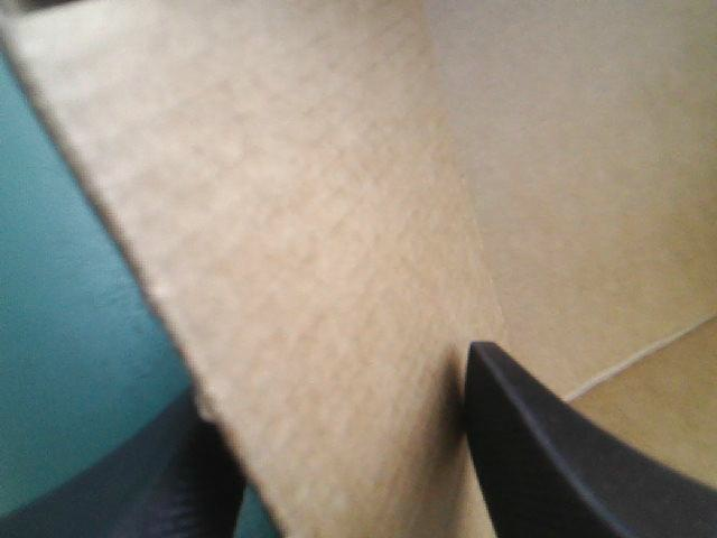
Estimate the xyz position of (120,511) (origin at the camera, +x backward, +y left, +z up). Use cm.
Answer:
(-6.4, 2.7, -3.1)

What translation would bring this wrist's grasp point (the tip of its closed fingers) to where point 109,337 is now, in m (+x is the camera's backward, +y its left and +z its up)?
(-0.194, 0.139, -0.023)

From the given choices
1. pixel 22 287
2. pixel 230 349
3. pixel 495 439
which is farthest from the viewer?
pixel 22 287

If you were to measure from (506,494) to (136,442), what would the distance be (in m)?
0.06

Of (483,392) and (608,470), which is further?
(483,392)

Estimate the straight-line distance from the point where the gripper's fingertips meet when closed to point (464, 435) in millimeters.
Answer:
30

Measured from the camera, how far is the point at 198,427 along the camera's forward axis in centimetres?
8.6

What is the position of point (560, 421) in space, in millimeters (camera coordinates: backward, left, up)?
(-84, -31, -27)

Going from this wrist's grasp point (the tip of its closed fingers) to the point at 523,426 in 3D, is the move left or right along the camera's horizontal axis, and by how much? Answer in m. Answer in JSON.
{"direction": "right", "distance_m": 0.024}

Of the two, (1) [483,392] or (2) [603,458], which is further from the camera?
(1) [483,392]

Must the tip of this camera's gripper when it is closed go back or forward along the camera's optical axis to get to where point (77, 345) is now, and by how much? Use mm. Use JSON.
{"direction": "forward", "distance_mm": 189}

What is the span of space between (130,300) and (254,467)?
0.28 m

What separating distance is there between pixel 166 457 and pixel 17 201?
0.969ft

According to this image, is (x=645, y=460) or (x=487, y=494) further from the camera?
(x=487, y=494)

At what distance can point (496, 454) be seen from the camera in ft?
0.33

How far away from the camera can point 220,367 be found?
6.6cm

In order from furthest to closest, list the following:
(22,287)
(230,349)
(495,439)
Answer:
(22,287) > (495,439) > (230,349)

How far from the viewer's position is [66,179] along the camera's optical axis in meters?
0.33

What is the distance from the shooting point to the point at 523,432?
0.280ft

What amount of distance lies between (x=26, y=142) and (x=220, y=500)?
0.30 meters

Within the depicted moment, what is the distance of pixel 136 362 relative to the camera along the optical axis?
31.4 cm

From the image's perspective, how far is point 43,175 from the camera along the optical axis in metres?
0.33

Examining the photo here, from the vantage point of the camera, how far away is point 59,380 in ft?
0.99

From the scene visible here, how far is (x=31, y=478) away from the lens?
0.29 m

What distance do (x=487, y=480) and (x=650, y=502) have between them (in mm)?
46

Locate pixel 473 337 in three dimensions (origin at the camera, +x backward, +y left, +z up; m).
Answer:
(-0.148, -0.032, -0.026)

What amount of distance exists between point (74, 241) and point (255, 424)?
29.2 cm
